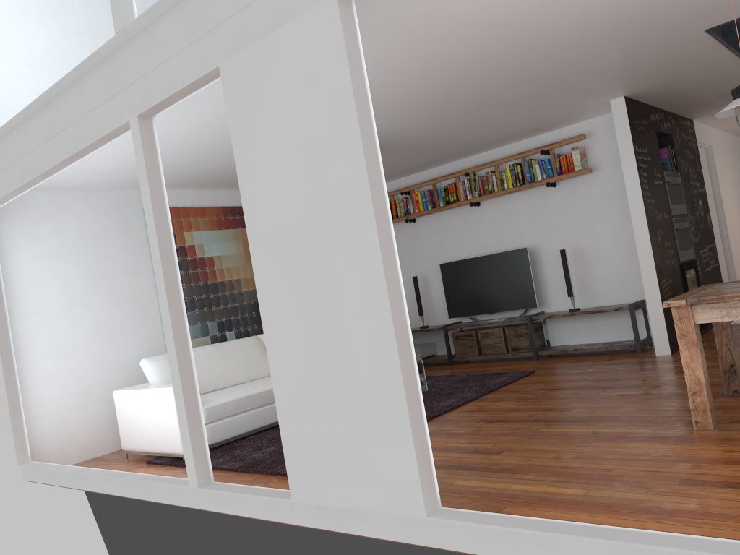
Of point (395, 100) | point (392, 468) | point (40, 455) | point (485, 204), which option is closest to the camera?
point (392, 468)

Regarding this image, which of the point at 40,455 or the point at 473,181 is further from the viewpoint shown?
the point at 473,181

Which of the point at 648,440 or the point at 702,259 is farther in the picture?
the point at 702,259

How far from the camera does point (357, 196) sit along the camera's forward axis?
8.44ft

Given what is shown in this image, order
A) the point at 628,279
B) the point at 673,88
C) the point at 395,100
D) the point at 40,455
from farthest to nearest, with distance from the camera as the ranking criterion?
the point at 628,279 > the point at 673,88 > the point at 40,455 > the point at 395,100

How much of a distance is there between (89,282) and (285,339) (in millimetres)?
3870

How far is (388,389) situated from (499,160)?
17.9ft

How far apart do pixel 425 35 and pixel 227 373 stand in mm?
3638

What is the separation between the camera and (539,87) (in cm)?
533

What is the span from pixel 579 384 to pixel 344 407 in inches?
129

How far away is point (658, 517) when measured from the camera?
2.53m

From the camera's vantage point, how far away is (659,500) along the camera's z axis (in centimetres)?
270

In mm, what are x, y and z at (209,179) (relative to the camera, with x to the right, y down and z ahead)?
(-1673, -1019, 6667)

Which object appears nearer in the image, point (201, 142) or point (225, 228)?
point (201, 142)

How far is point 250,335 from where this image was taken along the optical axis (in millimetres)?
7366

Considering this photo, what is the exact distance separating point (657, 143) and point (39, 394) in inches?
255

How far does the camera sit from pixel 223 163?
6086mm

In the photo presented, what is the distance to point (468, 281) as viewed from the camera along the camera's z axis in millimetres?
7868

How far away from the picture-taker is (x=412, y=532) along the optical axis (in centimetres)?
268

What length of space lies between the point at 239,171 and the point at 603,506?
2.21m

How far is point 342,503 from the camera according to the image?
279 cm

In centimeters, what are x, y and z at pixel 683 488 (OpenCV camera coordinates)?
(136, 92, 278)

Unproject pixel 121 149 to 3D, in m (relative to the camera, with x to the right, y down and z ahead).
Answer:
(-1.96, -1.01, 5.06)
